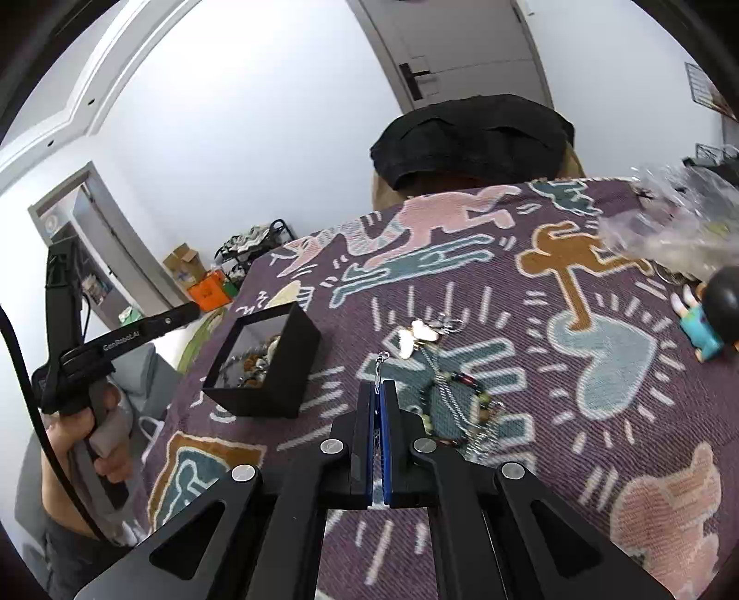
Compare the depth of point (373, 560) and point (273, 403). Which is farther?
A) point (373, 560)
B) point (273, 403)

B) point (273, 403)

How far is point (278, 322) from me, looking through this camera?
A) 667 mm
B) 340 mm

B) 340 mm

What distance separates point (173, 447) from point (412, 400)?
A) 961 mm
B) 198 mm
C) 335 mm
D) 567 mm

C) 335 mm

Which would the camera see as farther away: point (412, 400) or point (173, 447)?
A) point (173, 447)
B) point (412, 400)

A) point (173, 447)

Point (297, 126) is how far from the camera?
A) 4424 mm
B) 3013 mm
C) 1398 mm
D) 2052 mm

C) 1398 mm

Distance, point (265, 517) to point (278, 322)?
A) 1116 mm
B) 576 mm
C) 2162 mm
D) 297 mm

D) 297 mm

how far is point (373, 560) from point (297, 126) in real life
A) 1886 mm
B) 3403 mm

A) 1886 mm

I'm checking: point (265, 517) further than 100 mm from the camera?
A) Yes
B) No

B) No

